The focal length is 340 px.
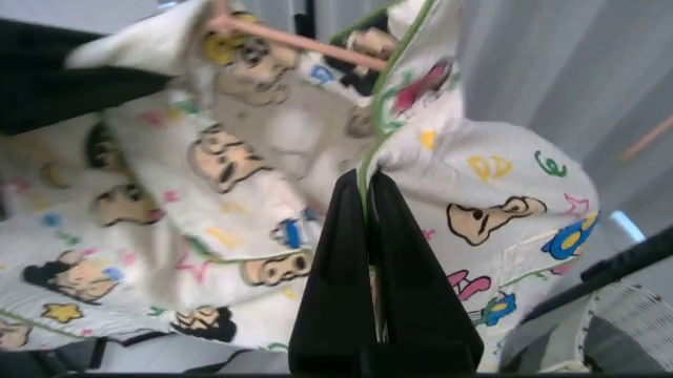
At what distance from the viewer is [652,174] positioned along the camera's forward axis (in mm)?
1036

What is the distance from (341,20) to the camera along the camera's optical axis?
4.440 ft

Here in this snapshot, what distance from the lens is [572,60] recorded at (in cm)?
96.0

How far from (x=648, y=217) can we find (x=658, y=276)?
20.4 centimetres

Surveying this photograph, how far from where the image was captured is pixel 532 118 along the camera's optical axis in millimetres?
1160

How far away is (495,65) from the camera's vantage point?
1.115 metres

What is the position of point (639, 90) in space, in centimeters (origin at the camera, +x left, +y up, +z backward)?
(-83.3, 26.8, -90.8)

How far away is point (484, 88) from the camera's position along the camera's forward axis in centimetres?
120.3

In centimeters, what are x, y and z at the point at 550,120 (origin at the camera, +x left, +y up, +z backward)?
(-72.5, 23.1, -112.2)

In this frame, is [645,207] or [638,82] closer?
[638,82]

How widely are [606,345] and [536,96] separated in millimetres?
741

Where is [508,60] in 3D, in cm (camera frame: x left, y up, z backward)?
(-56.2, 41.4, -108.0)

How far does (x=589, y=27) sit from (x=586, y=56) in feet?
0.256

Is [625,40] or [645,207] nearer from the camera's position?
[625,40]

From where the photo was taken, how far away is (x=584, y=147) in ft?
3.607

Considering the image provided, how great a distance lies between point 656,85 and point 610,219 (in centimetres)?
54.0

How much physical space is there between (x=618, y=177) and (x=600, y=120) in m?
0.234

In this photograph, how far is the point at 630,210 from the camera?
117.2 centimetres

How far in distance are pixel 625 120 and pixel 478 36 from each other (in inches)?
19.34

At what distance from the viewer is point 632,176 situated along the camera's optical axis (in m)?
1.079
